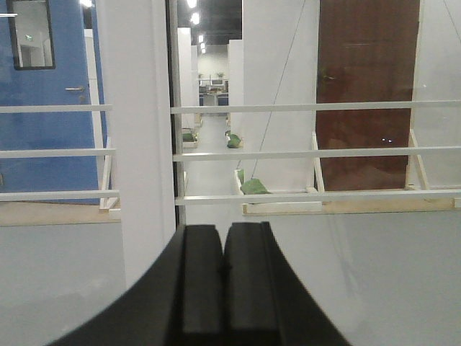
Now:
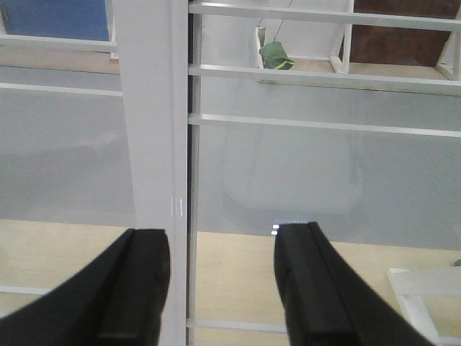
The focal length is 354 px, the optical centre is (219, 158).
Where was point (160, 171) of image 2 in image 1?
[150, 257]
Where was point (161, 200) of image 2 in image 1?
hidden
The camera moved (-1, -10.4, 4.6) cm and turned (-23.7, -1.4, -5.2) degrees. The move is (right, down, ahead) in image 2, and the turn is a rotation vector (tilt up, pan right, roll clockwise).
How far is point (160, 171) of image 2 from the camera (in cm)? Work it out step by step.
Same point in image 1: (150, 257)
Lens distortion: small
Corrected for the turn = (150, 257) rotated by (23.7, 1.4, 5.2) degrees = (159, 102)
Parallax in y = 102 − 171 = -69 px
Pixels from centre = 102 − 158 = -56 px
Depth = (focal length × move down − pixels from centre × move ahead) / parallax = (354 × (-10.4) − (-56) × 4.6) / (-69) = (-3681.6 − (-257.6)) / (-69) = -3424 / (-69) = 49.6 cm
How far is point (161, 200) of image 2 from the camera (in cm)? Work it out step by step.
Same point in image 1: hidden, so can't triangulate
Depth by eye ≈ 52.7 cm
